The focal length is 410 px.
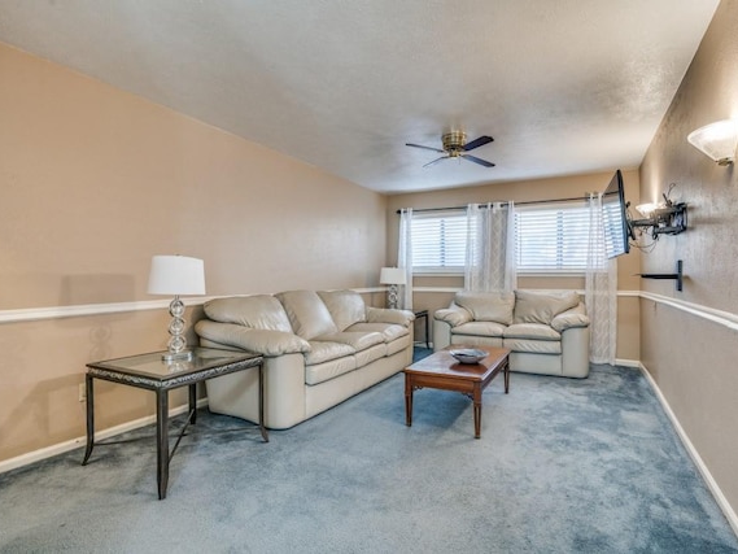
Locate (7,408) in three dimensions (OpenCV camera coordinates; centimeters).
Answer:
(-210, 76, 246)

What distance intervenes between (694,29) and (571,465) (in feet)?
8.27

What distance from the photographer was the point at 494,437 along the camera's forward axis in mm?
2837

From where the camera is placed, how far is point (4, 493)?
2203mm

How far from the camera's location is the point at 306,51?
7.88ft

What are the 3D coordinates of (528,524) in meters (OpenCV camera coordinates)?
(0.72, 1.12, 1.86)

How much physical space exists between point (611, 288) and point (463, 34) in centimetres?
395

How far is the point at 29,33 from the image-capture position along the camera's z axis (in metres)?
2.33

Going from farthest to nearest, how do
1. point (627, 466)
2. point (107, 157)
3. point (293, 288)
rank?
point (293, 288)
point (107, 157)
point (627, 466)

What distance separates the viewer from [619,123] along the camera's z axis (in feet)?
11.5

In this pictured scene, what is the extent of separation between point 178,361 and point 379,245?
4.18 meters

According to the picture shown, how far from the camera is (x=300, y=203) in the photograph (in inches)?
188

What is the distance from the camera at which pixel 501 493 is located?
212cm

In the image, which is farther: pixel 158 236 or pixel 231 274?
pixel 231 274

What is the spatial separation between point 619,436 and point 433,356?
1.46m

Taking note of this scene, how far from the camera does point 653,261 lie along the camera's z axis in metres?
3.92

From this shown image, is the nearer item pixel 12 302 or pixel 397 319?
pixel 12 302

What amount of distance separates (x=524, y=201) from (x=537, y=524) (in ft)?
14.8

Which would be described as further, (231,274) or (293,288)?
(293,288)

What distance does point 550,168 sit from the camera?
4930 mm

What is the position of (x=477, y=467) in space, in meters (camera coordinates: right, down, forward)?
(0.64, 1.12, 2.41)

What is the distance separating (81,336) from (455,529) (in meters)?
2.60

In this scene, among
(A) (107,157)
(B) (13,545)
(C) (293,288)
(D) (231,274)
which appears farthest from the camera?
(C) (293,288)
